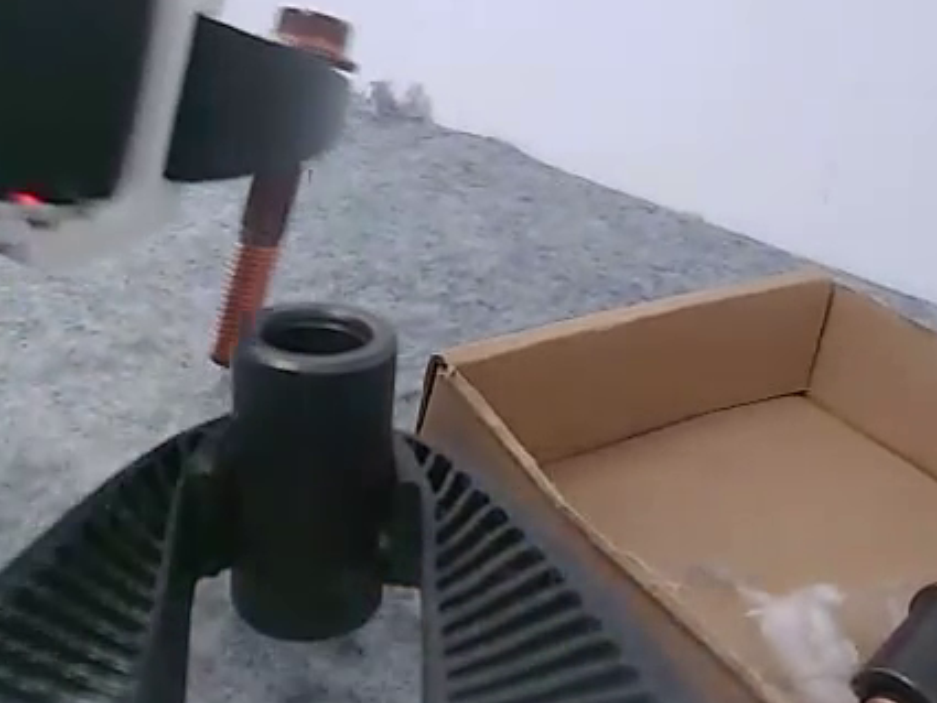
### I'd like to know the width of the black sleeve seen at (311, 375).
roughly 20 millimetres

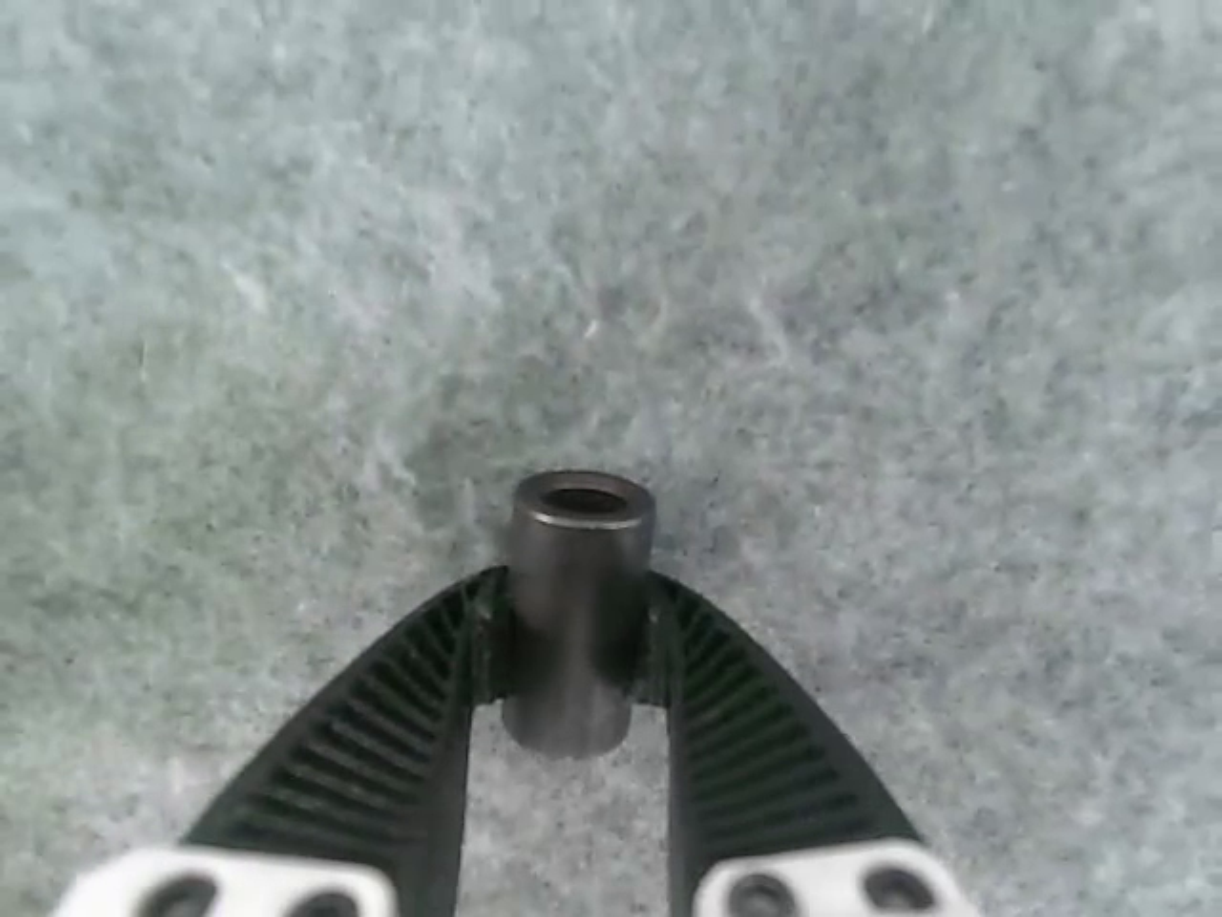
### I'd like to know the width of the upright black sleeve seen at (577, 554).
roughly 17 millimetres

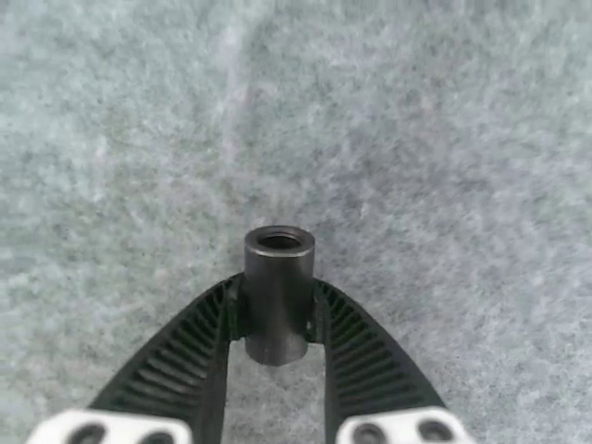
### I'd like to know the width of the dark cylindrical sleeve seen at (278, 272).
roughly 18 millimetres

